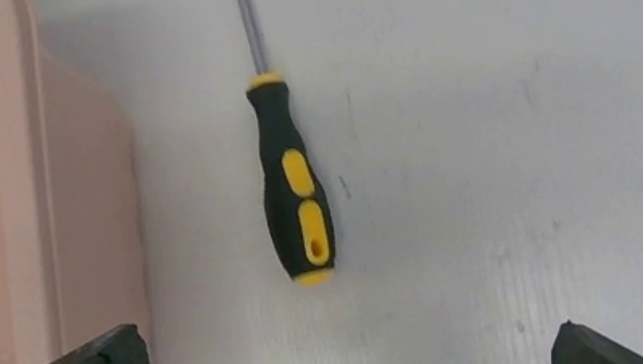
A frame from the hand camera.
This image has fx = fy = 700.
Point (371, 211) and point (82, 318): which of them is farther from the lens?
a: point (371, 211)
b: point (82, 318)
a
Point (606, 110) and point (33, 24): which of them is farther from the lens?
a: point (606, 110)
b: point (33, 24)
a
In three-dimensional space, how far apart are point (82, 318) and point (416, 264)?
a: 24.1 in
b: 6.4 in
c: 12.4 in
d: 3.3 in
b
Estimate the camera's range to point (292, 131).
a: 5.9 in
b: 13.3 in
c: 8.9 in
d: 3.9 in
b
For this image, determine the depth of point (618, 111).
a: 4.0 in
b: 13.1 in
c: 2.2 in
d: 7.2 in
b
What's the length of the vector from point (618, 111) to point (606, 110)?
0.2 in
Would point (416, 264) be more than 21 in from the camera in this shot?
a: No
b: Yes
a
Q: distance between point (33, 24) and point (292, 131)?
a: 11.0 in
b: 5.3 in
b
